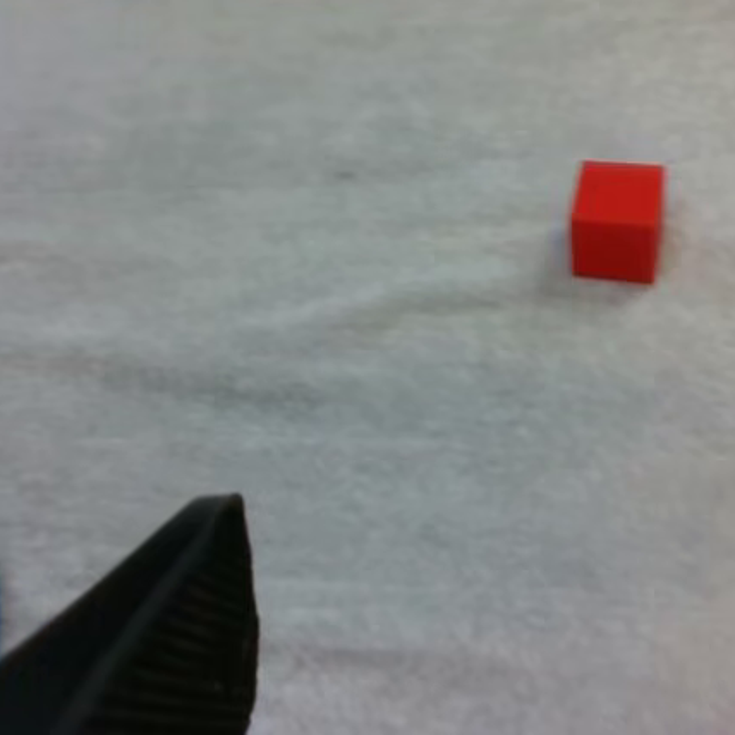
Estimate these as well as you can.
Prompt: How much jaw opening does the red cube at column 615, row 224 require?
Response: 4.1 centimeters

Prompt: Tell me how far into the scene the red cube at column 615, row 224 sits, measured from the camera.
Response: 47.5 centimeters

